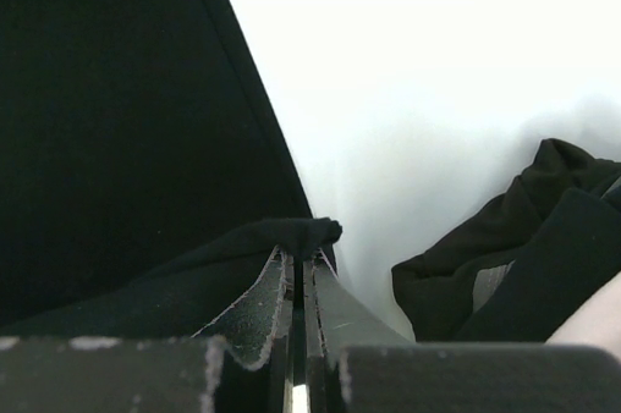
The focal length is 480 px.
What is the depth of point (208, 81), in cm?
25.1
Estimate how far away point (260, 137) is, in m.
0.256
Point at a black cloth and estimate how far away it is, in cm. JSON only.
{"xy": [433, 282], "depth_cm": 24.5}
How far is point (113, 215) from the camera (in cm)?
25.2
